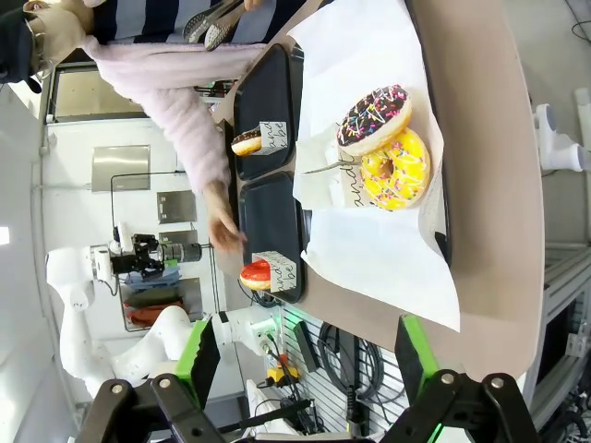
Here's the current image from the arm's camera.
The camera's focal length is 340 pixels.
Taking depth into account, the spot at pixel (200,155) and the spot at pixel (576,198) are 1154mm apart.
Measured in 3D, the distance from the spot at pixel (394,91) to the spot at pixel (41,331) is 3891mm.
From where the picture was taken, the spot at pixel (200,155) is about 854mm away.
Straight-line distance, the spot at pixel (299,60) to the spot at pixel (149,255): 589mm.
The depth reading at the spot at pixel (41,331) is 2673mm.
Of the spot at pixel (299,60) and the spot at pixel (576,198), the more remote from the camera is the spot at pixel (576,198).
